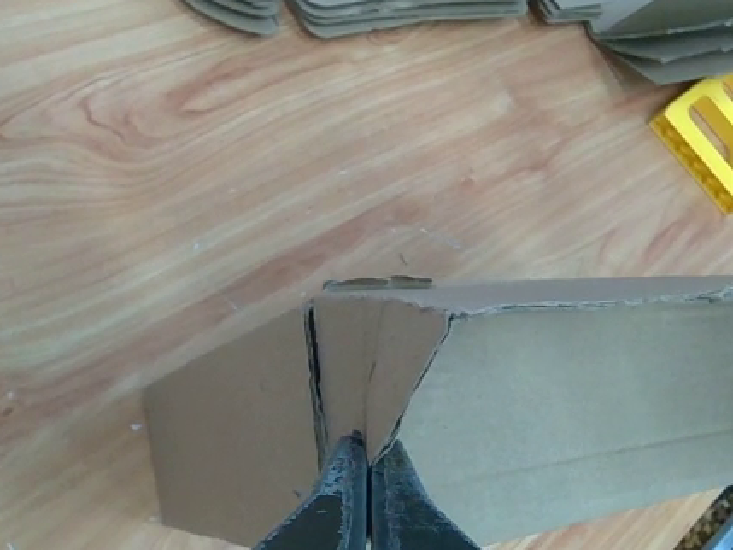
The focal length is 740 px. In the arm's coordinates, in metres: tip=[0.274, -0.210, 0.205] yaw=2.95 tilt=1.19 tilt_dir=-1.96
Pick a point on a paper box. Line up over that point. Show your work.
Paper box: at (583, 400)
Where the gripper would land: (243, 485)
Error right in the image ≈ 0.068 m
Error up in the image ≈ 0.020 m
Image right, in the arm's axes = (cos(yaw), sin(yaw)) = (cos(2.95), sin(2.95)) = (-0.982, 0.190)
Image up, in the arm's axes = (-sin(yaw), cos(yaw)) = (-0.190, -0.982)
Move = error right × image right + error up × image up = 0.068 × (-0.982, 0.190) + 0.020 × (-0.190, -0.982) = (-0.071, -0.007) m
New position = tip + move = (0.274, -0.210) + (-0.071, -0.007) = (0.203, -0.217) m
Distance to move = √((-0.071)² + (-0.007)²) = 0.071 m
Lined up before moving (within 0.02 m)? 0.071 ≥ 0.02, so no
